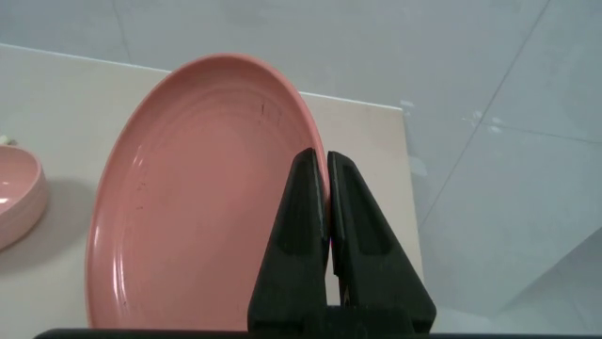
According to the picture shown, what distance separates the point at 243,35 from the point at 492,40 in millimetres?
462

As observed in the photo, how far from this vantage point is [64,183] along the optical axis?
0.460 meters

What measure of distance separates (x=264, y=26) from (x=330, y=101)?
0.200 m

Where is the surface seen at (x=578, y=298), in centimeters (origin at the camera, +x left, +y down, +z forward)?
(-118.8, 55.4, 130.3)

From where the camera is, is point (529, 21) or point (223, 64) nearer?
point (223, 64)

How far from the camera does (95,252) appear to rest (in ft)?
0.618

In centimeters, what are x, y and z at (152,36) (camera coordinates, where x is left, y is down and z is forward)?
(30.9, -28.1, 64.9)

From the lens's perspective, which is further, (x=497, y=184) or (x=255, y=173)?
(x=497, y=184)

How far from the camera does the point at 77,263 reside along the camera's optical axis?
0.365 meters

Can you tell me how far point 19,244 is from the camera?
377 millimetres

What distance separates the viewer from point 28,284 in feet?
1.114

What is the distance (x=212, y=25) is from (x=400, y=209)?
0.500 metres

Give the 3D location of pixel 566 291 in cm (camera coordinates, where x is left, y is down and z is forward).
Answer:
(-116.0, 53.1, 132.4)

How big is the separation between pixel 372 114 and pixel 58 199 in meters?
0.572

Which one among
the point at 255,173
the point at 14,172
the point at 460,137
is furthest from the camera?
the point at 460,137

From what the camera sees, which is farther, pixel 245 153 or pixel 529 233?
pixel 529 233

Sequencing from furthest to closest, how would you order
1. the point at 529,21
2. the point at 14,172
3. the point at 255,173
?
the point at 529,21 > the point at 14,172 > the point at 255,173

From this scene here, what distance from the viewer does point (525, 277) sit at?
3.166ft

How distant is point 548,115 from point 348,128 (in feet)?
1.334

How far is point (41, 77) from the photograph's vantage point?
66.3 centimetres

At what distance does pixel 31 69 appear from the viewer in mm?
684

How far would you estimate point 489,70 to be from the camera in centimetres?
57.7

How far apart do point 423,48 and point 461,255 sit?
0.677 m
